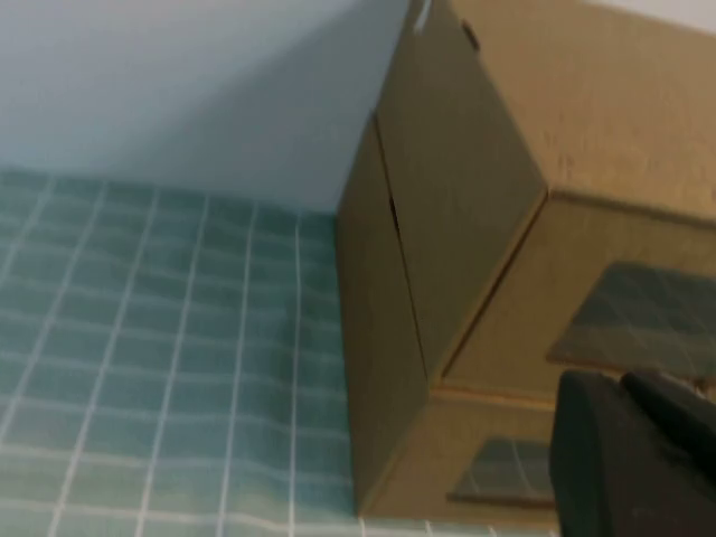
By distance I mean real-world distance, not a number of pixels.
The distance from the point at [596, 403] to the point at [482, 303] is 23.6 centimetres.
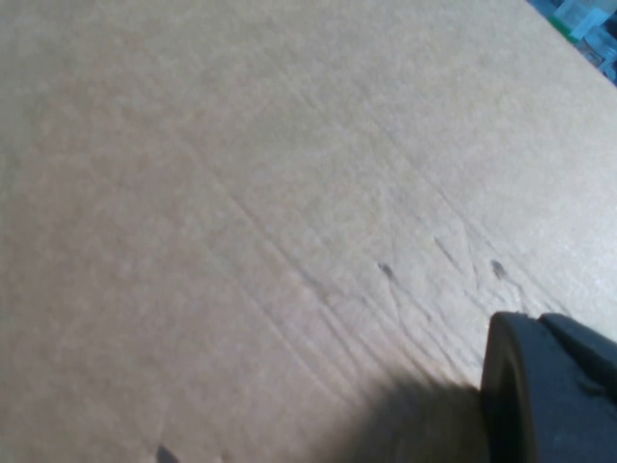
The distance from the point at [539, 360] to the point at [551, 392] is 1.0 centimetres.
